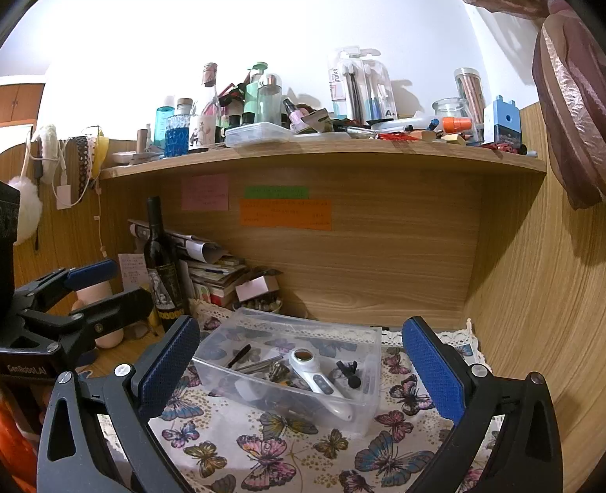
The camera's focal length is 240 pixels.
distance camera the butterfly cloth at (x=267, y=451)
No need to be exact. 212 mm.
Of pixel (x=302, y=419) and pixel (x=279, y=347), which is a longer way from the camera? Pixel (x=279, y=347).
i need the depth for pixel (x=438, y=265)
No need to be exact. 445 mm.
